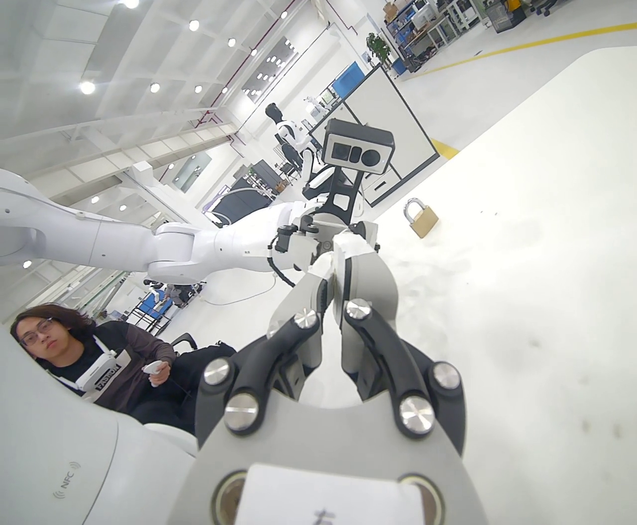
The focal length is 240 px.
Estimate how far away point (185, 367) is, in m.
1.122
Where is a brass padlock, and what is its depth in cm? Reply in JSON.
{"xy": [425, 218], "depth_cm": 38.4}
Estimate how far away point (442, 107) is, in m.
2.851
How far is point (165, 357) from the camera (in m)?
1.102
